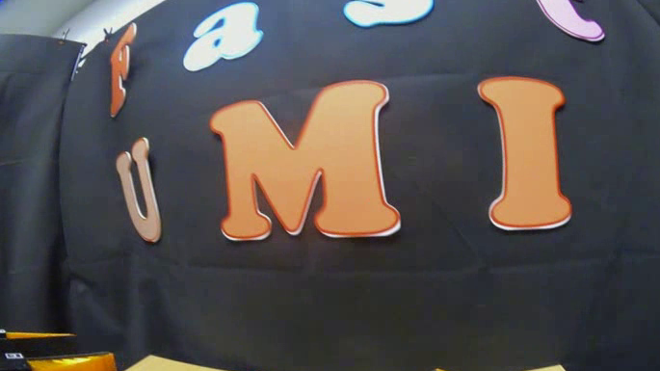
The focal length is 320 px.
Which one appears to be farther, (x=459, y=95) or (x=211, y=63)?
(x=211, y=63)

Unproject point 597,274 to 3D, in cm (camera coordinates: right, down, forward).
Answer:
(51.1, 15.8, 40.0)

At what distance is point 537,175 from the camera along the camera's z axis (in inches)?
17.56

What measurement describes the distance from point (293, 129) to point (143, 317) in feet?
2.367

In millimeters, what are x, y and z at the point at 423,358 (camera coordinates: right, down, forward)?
(184, 376, 491)

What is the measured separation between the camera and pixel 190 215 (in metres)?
0.637

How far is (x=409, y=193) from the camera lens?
19.99 inches

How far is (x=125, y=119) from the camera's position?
71.0cm

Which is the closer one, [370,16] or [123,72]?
[370,16]

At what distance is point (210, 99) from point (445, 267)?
1.993ft

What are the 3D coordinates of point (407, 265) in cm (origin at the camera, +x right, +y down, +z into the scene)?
(13.5, 15.5, 50.7)

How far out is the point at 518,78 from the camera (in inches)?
17.90

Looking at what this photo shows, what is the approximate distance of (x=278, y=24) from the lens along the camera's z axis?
577 mm

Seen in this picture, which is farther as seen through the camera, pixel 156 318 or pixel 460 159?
pixel 156 318

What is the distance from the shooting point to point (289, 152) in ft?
1.858

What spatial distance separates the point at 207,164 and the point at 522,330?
742 mm

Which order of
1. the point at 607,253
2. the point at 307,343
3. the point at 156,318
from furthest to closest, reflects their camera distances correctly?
the point at 156,318
the point at 307,343
the point at 607,253

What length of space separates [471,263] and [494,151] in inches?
8.75

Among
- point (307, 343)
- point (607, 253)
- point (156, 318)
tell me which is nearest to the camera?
point (607, 253)

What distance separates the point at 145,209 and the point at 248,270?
1.157ft

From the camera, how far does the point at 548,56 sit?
1.430ft

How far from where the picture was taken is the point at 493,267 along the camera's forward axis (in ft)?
1.525

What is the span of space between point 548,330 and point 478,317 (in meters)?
0.163
